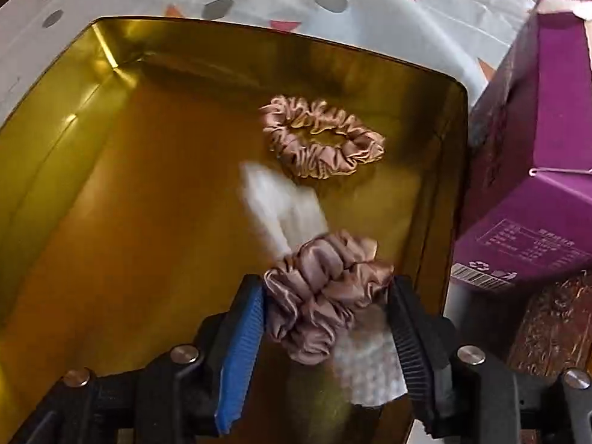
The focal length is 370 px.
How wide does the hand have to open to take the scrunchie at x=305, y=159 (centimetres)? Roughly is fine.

7

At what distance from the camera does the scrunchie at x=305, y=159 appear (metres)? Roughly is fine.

0.20

